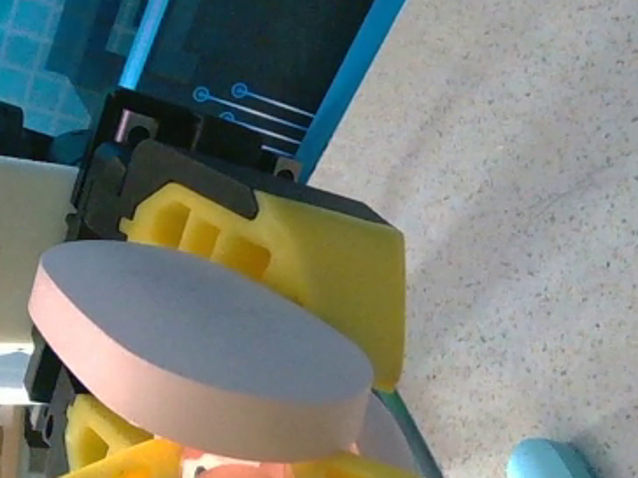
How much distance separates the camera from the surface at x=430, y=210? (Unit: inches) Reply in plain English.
The surface at x=430, y=210 appears at a camera distance of 22in.
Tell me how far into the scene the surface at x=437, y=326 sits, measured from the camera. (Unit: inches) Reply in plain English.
From the viewpoint of this photo, the surface at x=437, y=326 is 21in away.
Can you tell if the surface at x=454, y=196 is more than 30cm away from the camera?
yes
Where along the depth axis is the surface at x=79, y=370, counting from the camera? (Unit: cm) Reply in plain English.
The surface at x=79, y=370 appears at a camera distance of 9cm.
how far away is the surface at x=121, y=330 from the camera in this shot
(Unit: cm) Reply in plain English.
The camera sees the surface at x=121, y=330 at a depth of 9cm.
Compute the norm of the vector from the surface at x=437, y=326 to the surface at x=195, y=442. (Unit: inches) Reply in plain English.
The actual distance between the surface at x=437, y=326 and the surface at x=195, y=442 is close to 18in.
